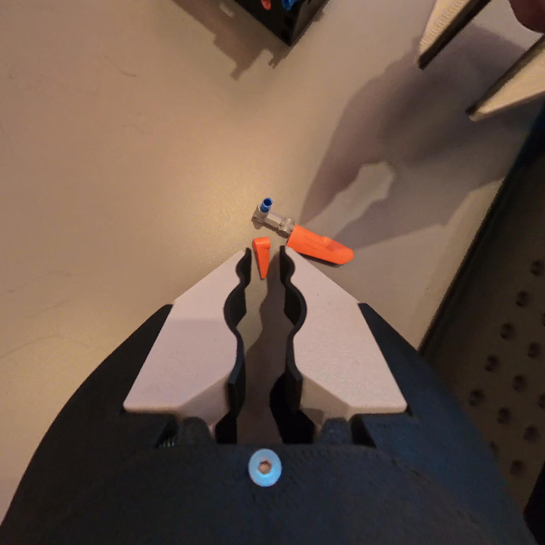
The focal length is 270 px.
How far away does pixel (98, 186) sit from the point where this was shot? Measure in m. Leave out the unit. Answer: 0.142
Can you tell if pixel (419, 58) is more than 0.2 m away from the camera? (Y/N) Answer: N
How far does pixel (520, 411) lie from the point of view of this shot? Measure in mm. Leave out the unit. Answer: 160
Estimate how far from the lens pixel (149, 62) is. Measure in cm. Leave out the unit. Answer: 15.0
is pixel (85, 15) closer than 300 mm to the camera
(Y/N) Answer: Y
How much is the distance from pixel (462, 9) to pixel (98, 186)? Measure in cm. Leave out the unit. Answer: 15.6
